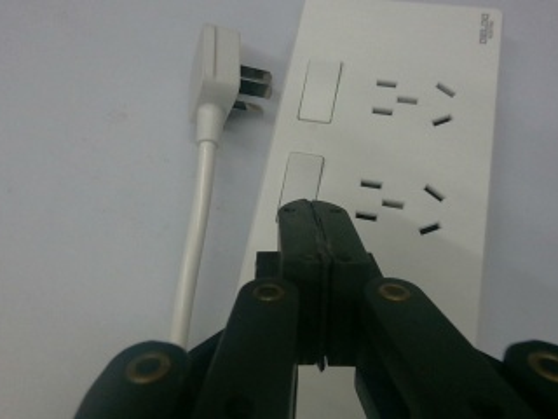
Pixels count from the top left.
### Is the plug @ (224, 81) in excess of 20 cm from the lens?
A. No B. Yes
A. No

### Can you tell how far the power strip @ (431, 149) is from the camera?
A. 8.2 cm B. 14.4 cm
B. 14.4 cm

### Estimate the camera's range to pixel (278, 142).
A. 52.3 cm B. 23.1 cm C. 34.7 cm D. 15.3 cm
D. 15.3 cm

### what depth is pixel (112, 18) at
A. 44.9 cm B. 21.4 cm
B. 21.4 cm

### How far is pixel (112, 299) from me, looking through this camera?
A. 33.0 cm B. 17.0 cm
B. 17.0 cm

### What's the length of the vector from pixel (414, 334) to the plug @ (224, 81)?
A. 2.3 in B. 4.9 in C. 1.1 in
B. 4.9 in

